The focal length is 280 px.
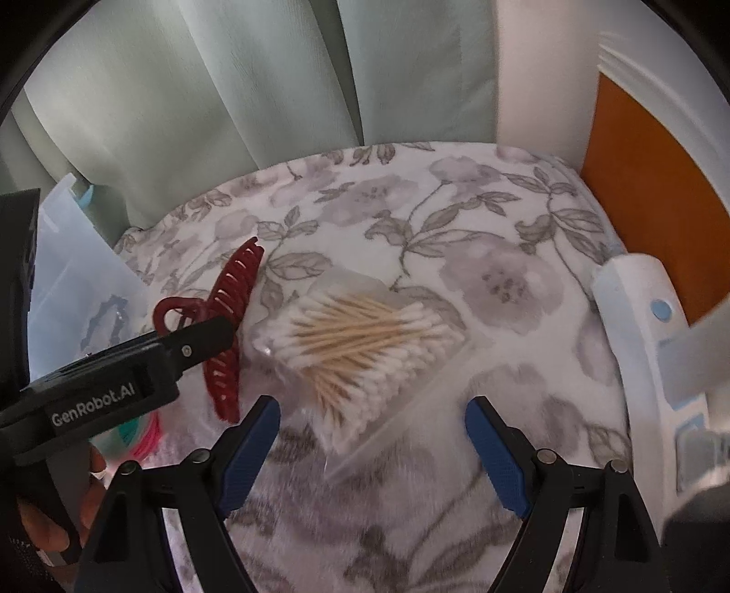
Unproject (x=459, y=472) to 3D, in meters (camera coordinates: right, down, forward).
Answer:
(0.038, 0.064, 0.102)

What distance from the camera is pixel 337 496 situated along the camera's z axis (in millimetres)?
108

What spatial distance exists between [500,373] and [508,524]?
71 mm

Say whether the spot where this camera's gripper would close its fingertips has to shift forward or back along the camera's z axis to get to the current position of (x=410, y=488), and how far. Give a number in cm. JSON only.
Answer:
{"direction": "back", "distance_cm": 2.5}

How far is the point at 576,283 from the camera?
13.0 cm

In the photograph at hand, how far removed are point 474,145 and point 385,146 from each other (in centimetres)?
8.5

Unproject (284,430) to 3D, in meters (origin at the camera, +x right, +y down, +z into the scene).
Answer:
(-0.044, 0.055, 0.130)

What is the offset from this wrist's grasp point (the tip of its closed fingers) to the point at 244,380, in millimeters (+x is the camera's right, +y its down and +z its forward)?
(-75, -2, 20)

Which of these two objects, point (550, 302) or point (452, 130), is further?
point (452, 130)

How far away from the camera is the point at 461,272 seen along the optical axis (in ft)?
0.494

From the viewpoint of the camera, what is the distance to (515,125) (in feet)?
0.623

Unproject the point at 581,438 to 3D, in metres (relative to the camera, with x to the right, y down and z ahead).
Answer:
(0.098, 0.054, 0.093)

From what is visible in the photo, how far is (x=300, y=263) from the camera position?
18.4 cm

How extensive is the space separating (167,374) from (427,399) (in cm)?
10.8

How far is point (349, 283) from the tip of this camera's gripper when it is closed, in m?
0.056

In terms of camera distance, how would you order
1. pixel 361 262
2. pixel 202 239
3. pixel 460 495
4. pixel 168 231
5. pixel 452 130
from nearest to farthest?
pixel 460 495, pixel 361 262, pixel 452 130, pixel 202 239, pixel 168 231

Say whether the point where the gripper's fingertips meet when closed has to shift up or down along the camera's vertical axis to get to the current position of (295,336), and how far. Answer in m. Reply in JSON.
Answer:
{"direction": "up", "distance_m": 0.030}

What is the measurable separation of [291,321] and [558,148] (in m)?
0.288

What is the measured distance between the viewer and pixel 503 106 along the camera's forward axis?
0.582ft

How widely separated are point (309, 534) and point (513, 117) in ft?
1.133

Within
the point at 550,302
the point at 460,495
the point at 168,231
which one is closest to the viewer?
the point at 460,495

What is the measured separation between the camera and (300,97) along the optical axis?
170 mm

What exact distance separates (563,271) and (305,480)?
181mm

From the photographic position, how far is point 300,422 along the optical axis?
130 millimetres

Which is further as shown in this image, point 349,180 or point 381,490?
point 349,180

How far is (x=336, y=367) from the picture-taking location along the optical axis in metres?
0.112

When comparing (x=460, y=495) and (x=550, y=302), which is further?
(x=550, y=302)
